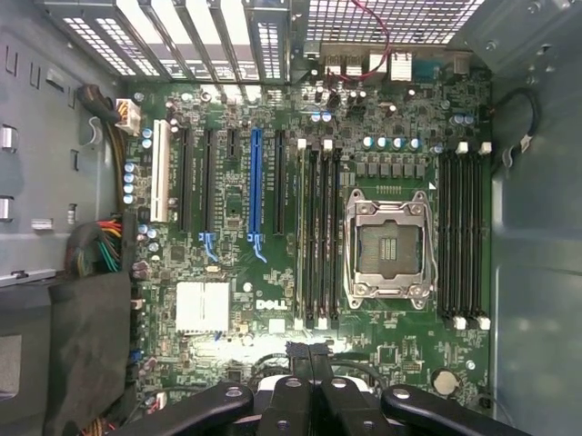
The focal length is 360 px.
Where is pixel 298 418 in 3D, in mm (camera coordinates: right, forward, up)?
(2, 81, -45)

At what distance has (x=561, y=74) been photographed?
0.240 meters

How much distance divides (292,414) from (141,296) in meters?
0.268

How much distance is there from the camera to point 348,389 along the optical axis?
3.89 inches

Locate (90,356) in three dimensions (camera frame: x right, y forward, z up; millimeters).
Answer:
(-132, 234, -89)

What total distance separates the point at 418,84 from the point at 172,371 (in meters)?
0.339

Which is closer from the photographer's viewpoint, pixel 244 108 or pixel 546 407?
pixel 546 407

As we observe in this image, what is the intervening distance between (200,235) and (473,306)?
0.245m

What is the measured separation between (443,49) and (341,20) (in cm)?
9.6

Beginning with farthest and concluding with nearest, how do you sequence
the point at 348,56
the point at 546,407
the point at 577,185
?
the point at 348,56 > the point at 546,407 > the point at 577,185

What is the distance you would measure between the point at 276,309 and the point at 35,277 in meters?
0.180

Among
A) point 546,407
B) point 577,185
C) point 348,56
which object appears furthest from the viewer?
point 348,56

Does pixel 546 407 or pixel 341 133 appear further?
pixel 341 133

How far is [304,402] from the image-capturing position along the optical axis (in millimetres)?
89

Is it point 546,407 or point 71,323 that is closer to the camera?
point 71,323

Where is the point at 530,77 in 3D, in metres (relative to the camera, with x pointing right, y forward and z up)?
(0.181, 0.267, 0.109)

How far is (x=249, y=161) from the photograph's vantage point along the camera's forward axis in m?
0.319

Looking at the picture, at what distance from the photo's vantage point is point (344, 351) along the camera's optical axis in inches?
12.37

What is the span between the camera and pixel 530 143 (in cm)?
27.3

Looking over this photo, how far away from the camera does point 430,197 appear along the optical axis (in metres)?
0.318

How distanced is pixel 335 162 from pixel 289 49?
0.328 feet

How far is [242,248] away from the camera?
1.037 feet

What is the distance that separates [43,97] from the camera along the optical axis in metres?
0.223
